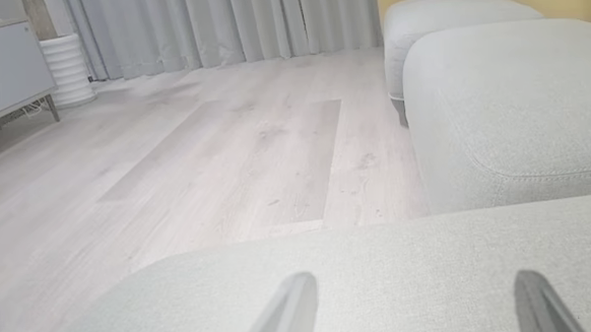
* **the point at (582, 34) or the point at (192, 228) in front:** The point at (582, 34)
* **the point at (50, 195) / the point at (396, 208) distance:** 1.22 m
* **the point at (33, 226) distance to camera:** 1.63 m
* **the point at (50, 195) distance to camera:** 1.86 m
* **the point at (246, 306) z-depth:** 0.35 m
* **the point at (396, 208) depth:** 1.25 m
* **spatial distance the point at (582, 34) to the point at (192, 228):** 1.11 m
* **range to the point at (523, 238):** 0.34 m
